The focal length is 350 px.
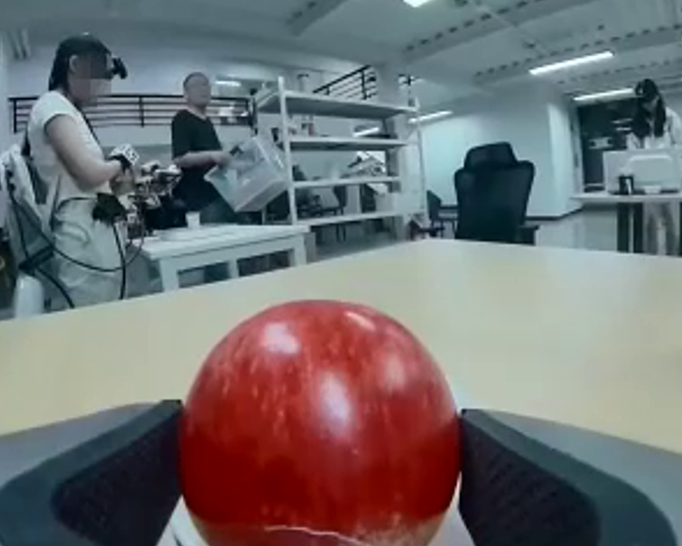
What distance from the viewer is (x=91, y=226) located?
3.250 feet

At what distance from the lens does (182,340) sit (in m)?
0.318

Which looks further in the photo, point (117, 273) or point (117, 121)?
point (117, 121)

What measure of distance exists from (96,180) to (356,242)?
3402 millimetres

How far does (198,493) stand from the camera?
7.6cm

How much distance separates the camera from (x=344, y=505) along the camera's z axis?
0.228 ft

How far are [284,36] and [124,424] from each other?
13.244ft

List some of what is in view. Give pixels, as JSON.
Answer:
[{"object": "apple", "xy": [323, 440]}]

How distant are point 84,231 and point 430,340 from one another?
1.153 meters

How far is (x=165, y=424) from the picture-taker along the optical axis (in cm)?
8.1

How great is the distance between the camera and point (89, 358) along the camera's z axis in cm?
27.6

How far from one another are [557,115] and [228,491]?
20.364 ft

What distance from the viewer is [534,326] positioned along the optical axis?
27.5 cm

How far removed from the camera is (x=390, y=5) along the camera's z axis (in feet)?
9.948

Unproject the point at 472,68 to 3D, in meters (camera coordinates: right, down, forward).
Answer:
(2.028, -3.056, 4.658)

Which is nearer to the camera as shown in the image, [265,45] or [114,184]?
[114,184]

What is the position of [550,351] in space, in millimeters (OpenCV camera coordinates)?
(149, 58, 230)

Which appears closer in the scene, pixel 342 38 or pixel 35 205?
pixel 35 205
